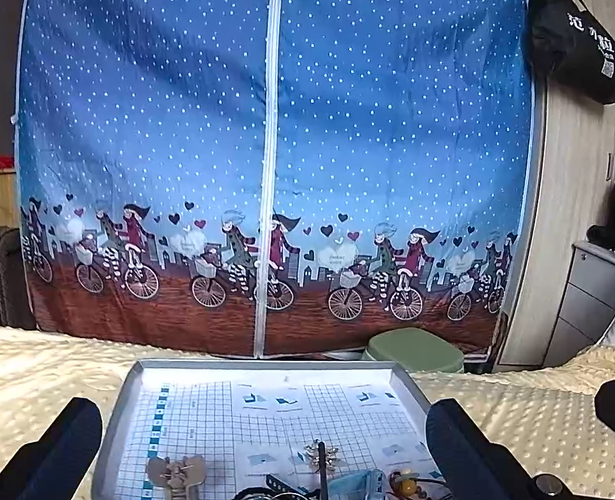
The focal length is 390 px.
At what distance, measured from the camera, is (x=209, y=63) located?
881 millimetres

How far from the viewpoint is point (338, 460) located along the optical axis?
36.0cm

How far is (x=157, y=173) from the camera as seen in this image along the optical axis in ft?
3.05

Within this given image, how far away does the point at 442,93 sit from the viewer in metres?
0.94

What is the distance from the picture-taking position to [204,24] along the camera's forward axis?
855mm

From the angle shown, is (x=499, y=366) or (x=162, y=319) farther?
(x=499, y=366)

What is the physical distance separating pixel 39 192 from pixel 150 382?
2.754 feet

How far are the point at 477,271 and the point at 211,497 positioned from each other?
1.00 meters

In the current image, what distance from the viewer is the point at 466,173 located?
98.3 cm

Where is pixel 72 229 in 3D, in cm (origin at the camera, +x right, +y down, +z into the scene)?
(-65.8, -7.4, 96.2)

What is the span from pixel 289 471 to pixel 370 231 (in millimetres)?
717

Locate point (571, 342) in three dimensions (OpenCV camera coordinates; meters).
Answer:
(0.930, 0.287, 1.105)

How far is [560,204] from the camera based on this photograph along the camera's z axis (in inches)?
43.61

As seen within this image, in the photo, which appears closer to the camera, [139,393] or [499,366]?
[139,393]

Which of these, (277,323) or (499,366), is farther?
(499,366)

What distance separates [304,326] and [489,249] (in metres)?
0.59

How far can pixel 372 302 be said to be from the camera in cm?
104.6
